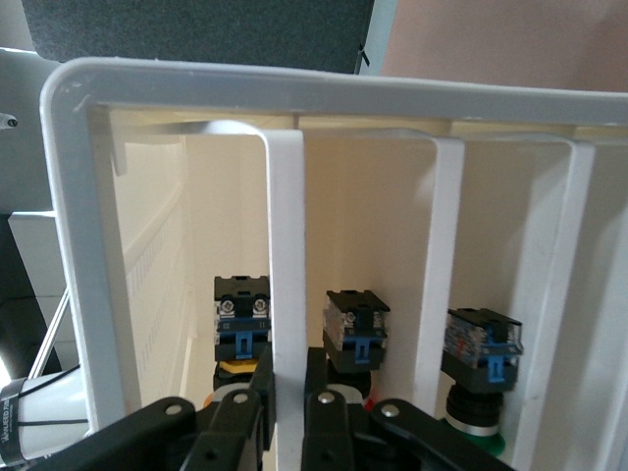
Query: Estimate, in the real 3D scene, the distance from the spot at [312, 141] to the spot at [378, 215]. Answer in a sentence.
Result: Going straight from the spot at [312, 141] to the spot at [378, 215] covers 9.6 cm.
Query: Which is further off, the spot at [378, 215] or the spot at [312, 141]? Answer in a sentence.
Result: Looking at the spot at [378, 215] and the spot at [312, 141], the one further back is the spot at [312, 141].
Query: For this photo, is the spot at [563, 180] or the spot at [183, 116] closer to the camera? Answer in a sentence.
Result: Comparing the spot at [563, 180] and the spot at [183, 116], the smaller distance from the camera belongs to the spot at [183, 116].
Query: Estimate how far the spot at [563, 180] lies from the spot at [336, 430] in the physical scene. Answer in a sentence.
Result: distance from the spot at [336, 430] to the spot at [563, 180] is roughly 15.3 cm
